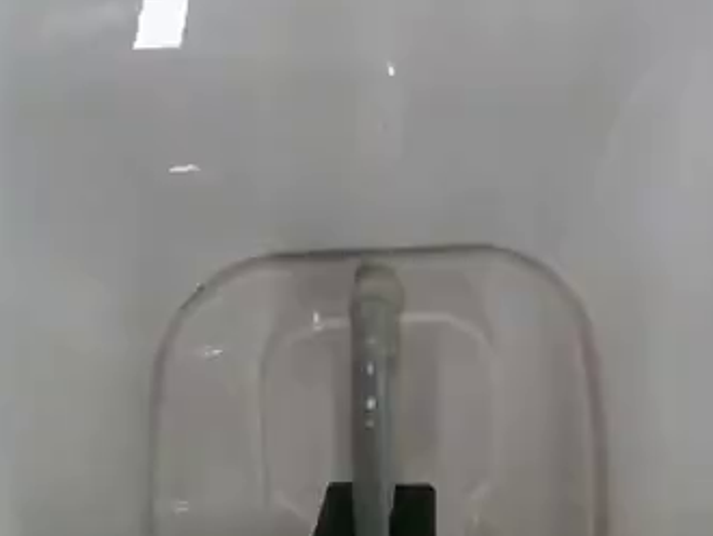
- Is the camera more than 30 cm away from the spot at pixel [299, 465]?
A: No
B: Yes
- A
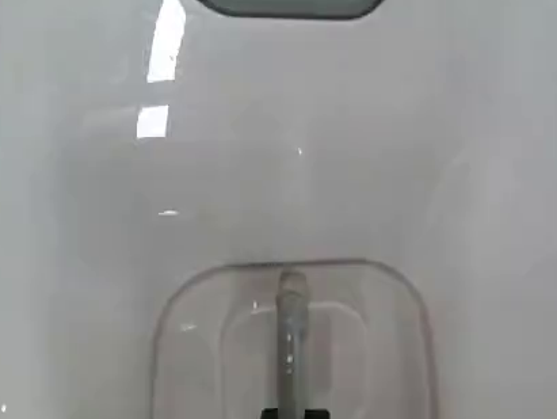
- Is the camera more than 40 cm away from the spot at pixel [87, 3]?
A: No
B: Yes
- A
